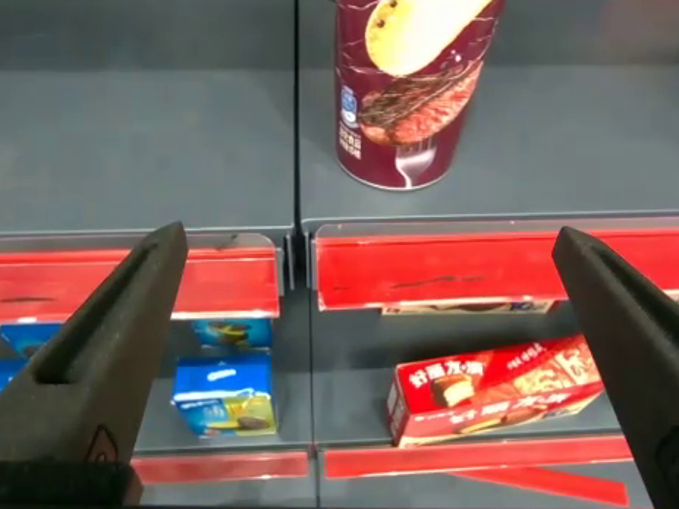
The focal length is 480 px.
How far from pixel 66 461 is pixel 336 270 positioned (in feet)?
0.555

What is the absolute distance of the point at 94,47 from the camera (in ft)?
1.091

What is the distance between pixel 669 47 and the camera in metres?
0.315

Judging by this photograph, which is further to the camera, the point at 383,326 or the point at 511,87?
the point at 383,326

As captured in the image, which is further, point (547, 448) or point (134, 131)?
point (547, 448)

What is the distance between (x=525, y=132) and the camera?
0.267 metres

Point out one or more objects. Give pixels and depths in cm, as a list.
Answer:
- maroon tube (408, 79): 19.3 cm
- blue packet (225, 395): 44.8 cm
- red packet (496, 387): 46.7 cm

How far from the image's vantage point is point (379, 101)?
7.96 inches

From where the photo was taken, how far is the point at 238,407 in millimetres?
468

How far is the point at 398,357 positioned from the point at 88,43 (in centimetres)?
44.8

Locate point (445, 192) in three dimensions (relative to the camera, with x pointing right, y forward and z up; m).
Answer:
(0.053, 0.240, 0.031)

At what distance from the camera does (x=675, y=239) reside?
23.2 cm

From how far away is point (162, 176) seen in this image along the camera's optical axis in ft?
0.848

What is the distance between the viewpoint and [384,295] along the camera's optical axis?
0.237 m

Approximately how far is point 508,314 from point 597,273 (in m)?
0.544

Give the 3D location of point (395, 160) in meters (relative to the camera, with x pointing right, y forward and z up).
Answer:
(0.026, 0.224, 0.044)

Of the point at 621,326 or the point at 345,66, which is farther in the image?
the point at 345,66

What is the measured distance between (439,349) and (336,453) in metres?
0.175
